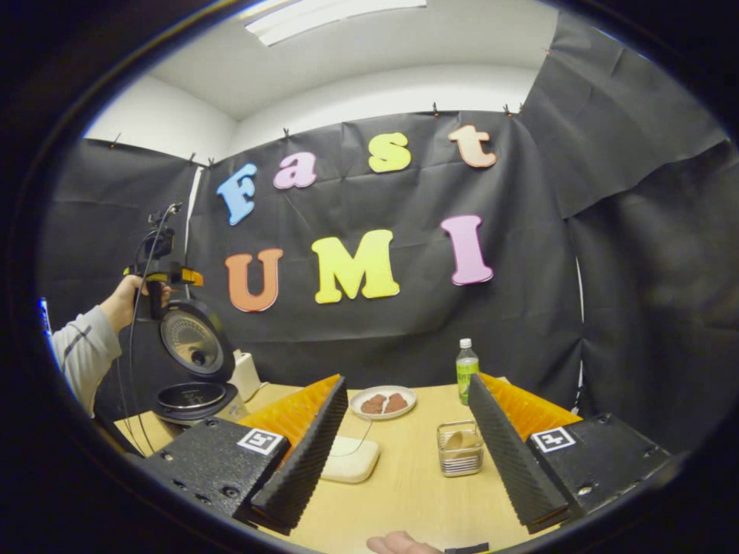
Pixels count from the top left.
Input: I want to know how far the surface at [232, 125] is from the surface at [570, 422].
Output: In the real scene, the surface at [232, 125] and the surface at [570, 422] are separated by 278.5 cm, point to point.
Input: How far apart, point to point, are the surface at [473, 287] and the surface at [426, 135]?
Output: Taking depth into account, the surface at [473, 287] and the surface at [426, 135] are 87.8 cm apart.
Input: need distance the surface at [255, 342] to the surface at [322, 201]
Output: The distance of the surface at [255, 342] from the surface at [322, 201] is about 76.6 cm.
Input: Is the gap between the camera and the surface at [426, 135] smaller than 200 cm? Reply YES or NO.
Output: YES
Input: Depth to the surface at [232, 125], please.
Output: The range from the camera to the surface at [232, 125] is 167.0 cm.
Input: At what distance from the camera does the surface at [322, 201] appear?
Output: The distance between the lens and the surface at [322, 201] is 106.1 cm.
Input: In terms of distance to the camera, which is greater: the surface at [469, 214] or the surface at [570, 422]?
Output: Of the surface at [469, 214] and the surface at [570, 422], the one with the larger depth is the surface at [469, 214].
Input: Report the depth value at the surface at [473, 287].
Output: The surface at [473, 287] is at a depth of 87.8 cm.
